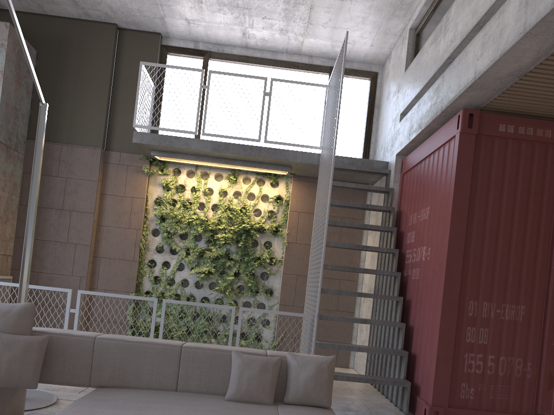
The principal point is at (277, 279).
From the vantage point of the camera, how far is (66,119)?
24.3 feet

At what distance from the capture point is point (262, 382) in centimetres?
329

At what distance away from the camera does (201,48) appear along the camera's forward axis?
7730 mm

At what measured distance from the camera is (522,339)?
462cm

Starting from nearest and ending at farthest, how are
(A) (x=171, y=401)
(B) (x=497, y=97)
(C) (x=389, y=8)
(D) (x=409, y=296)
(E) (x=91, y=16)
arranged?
1. (A) (x=171, y=401)
2. (B) (x=497, y=97)
3. (D) (x=409, y=296)
4. (C) (x=389, y=8)
5. (E) (x=91, y=16)

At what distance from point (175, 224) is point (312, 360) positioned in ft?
15.9

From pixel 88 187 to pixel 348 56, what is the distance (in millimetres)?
4638

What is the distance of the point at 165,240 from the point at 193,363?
15.0 feet

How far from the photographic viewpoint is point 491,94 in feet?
14.3

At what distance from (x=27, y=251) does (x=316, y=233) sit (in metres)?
3.41

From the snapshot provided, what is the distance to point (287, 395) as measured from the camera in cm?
334

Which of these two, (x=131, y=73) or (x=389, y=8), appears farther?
(x=131, y=73)

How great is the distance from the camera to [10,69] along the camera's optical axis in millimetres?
6721

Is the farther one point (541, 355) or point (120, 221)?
point (120, 221)

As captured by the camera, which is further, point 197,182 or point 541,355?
point 197,182

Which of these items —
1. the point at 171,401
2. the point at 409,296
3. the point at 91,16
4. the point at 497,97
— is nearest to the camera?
the point at 171,401

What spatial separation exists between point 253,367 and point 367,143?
559cm

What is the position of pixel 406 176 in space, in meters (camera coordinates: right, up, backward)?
(1.71, 1.36, -6.30)

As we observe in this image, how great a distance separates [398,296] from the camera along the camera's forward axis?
5.69 meters

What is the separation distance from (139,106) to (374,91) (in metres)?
3.78

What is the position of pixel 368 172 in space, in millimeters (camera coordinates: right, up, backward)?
(1316, 1534, -6808)

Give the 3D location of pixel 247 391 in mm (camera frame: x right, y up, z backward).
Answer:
(-203, -775, -3260)

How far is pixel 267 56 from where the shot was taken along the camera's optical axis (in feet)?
25.5
